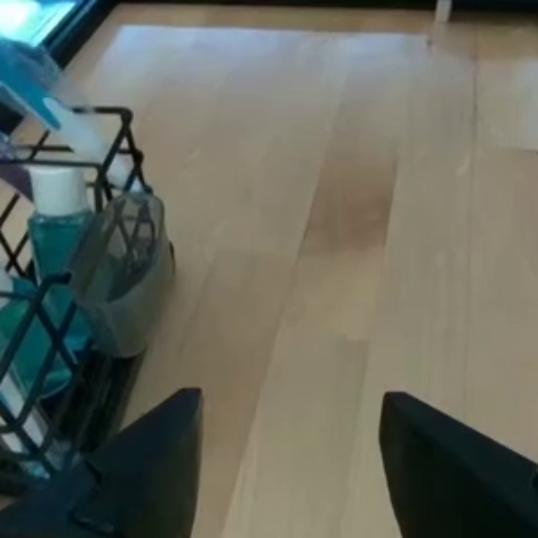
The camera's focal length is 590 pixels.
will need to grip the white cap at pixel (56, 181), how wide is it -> 0.021 metres
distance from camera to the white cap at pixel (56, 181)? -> 0.247 metres
